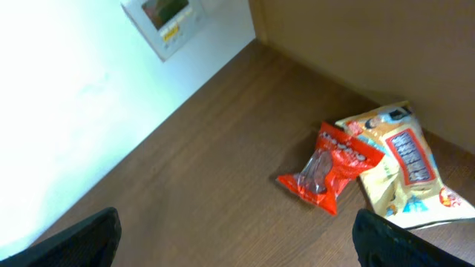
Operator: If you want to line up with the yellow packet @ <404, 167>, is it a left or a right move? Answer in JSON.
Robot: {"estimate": "right"}
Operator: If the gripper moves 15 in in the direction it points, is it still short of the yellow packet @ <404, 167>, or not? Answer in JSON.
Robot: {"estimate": false}
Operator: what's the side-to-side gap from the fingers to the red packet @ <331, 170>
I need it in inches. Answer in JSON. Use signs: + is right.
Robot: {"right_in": 5.9}
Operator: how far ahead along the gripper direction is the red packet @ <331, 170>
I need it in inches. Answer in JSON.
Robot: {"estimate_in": 9.9}
